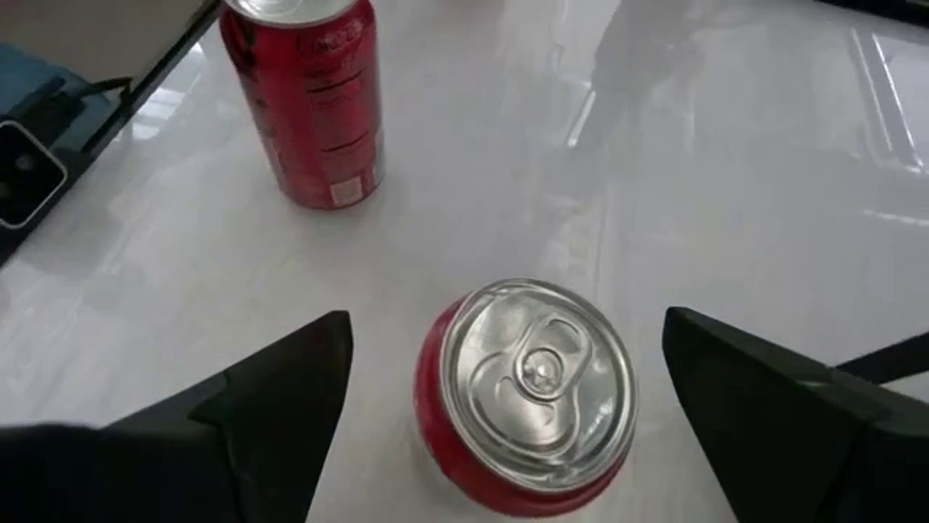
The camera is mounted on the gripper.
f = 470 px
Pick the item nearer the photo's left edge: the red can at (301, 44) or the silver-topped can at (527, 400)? the red can
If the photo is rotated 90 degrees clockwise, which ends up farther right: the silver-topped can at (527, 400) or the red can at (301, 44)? the red can
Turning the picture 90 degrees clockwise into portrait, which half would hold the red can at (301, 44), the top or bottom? top
